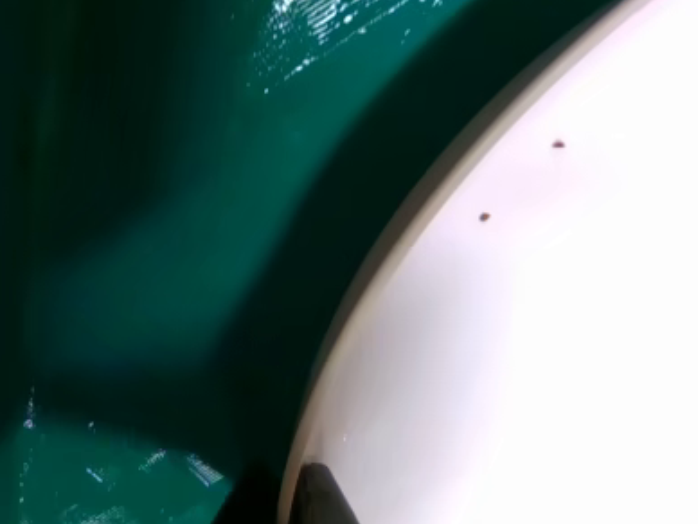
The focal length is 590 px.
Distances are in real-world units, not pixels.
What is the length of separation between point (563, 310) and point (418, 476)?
0.037 metres

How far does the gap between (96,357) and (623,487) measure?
0.322 feet

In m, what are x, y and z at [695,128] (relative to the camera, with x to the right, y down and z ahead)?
(0.046, -0.018, 0.085)

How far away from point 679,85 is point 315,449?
72 millimetres

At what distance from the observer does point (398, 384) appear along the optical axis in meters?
0.090

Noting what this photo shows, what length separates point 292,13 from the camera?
0.069 metres

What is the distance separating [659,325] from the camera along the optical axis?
0.098 meters

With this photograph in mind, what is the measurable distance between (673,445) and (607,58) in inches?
2.90

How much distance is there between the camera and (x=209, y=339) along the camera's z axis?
8.2 centimetres

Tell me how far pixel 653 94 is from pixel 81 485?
3.99 inches

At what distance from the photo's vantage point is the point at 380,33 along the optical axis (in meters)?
0.072

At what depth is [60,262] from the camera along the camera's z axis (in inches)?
2.85

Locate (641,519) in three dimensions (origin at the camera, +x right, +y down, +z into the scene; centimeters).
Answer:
(5.7, 5.1, 12.0)

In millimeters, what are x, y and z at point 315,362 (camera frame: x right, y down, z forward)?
(-5, 15, 88)

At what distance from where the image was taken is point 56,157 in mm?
67

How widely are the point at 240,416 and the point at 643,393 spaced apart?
0.069m

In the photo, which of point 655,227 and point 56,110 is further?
point 655,227

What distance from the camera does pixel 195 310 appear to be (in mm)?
79

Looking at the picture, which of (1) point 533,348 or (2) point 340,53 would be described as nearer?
(2) point 340,53

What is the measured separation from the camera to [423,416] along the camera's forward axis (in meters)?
0.094

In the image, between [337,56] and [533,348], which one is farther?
[533,348]
